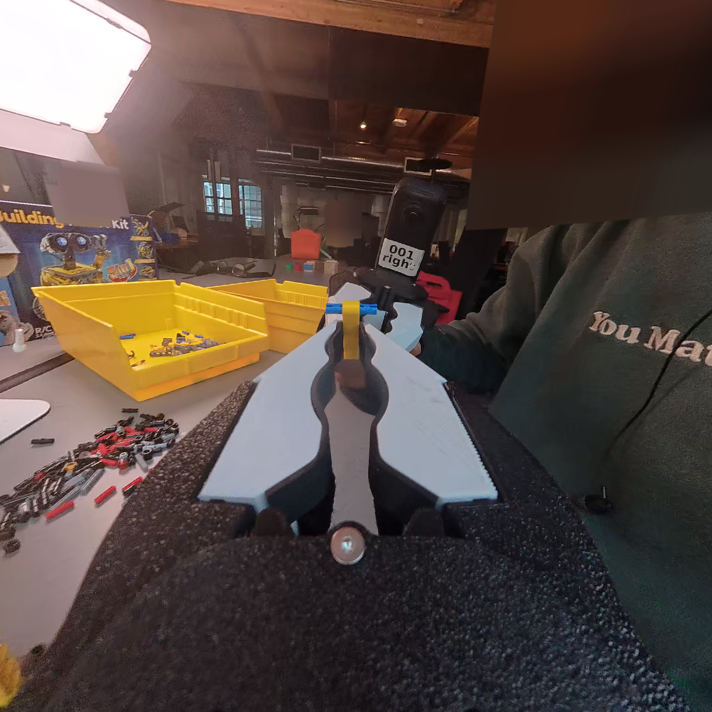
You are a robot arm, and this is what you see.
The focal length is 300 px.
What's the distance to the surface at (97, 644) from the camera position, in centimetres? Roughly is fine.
About 4 centimetres.
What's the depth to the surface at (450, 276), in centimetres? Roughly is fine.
The surface at (450, 276) sits about 144 centimetres away.
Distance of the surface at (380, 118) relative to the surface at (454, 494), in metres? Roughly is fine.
6.25 metres or so.
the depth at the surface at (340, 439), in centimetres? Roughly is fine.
The depth is 34 centimetres.
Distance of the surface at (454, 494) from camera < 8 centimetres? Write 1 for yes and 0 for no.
1
